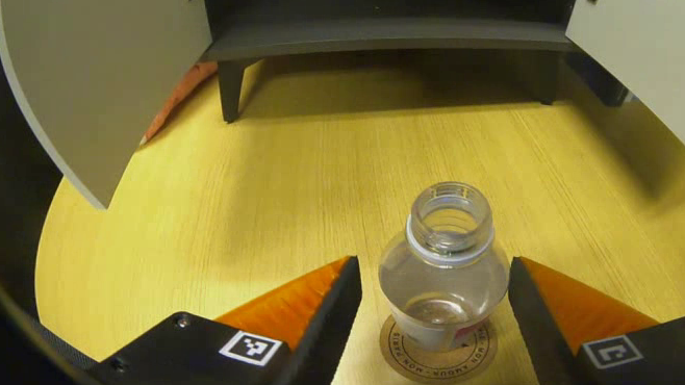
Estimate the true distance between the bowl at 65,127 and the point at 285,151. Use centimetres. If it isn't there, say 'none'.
none
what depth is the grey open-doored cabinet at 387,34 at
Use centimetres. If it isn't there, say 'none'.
31.4 cm.
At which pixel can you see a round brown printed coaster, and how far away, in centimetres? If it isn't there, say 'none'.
439,362, 20.1 cm
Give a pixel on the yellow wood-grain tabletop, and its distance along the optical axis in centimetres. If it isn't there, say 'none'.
273,185, 35.0 cm
